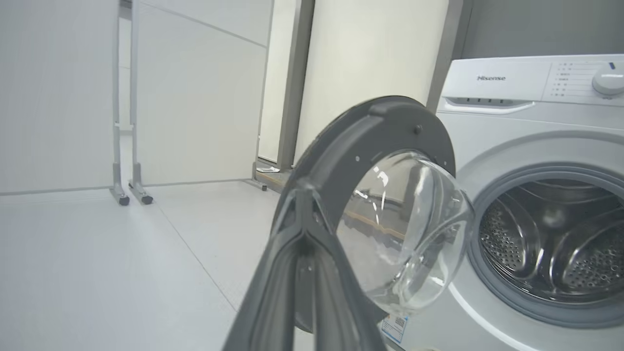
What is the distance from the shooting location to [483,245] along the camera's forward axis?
537 millimetres

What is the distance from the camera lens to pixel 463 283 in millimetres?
564

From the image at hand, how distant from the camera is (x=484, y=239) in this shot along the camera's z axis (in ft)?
1.782
